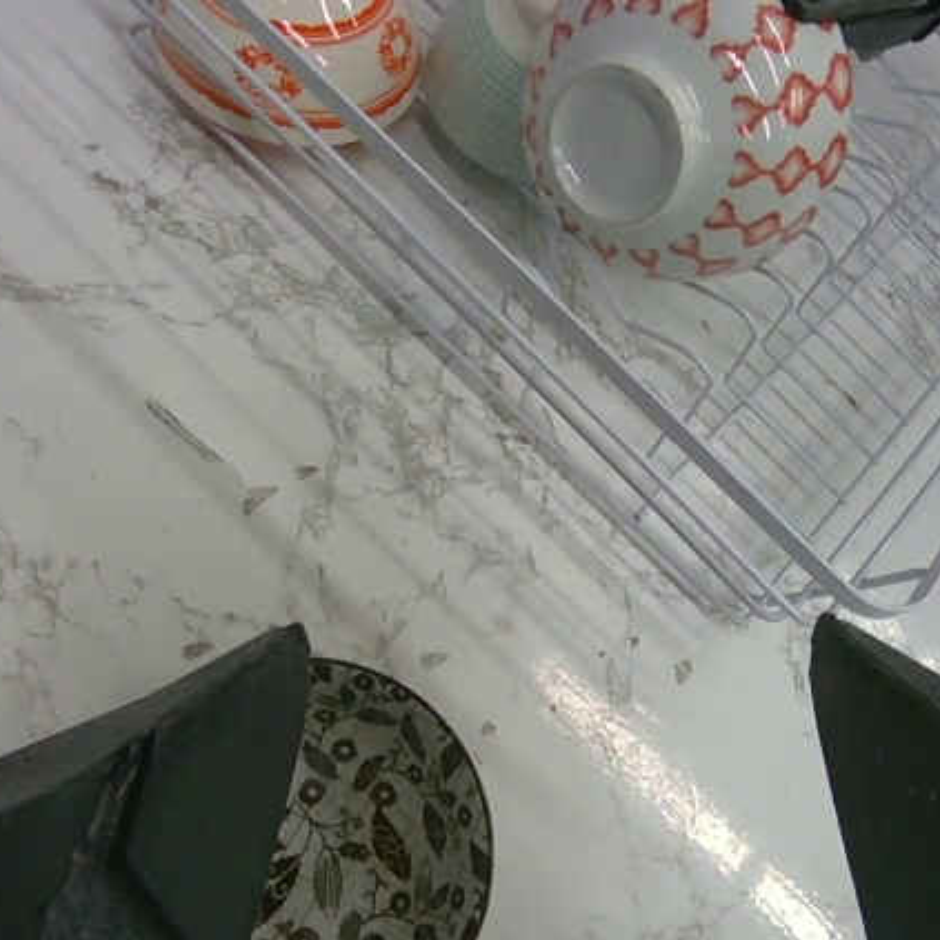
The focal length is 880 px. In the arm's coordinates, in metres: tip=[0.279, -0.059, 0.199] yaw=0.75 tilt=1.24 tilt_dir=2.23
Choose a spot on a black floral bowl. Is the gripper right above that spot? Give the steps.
Black floral bowl: at (383, 861)
Where the gripper would land: (458, 741)
Error right in the image ≈ -0.019 m
Error up in the image ≈ -0.036 m
Image right, in the arm's axes = (cos(yaw), sin(yaw)) = (cos(0.75), sin(0.75)) = (0.732, 0.682)
Image up, in the arm's axes = (-sin(yaw), cos(yaw)) = (-0.682, 0.732)
Move = error right * image right + error up * image up = -0.019 * (0.732, 0.682) + (-0.036) * (-0.682, 0.732) = (0.011, -0.039) m
New position = tip + move = (0.279, -0.059) + (0.011, -0.039) = (0.290, -0.098) m
Length of the move = sqrt(0.011^2 + (-0.039)^2) = 0.041 m
Lined up (within 0.02 m)? 0.041 >= 0.02, so no
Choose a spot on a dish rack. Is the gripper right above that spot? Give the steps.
Dish rack: at (798, 427)
Where the gripper would land: (458, 741)
Error right in the image ≈ 0.166 m
Error up in the image ≈ 0.159 m
Image right, in the arm's axes = (cos(yaw), sin(yaw)) = (cos(0.75), sin(0.75)) = (0.732, 0.682)
Image up, in the arm's axes = (-sin(yaw), cos(yaw)) = (-0.682, 0.732)
Move = error right * image right + error up * image up = 0.166 * (0.732, 0.682) + 0.159 * (-0.682, 0.732) = (0.013, 0.230) m
New position = tip + move = (0.279, -0.059) + (0.013, 0.230) = (0.292, 0.171) m
Length of the move = sqrt(0.013^2 + 0.230^2) = 0.230 m
Lined up (within 0.02 m)? 0.230 >= 0.02, so no
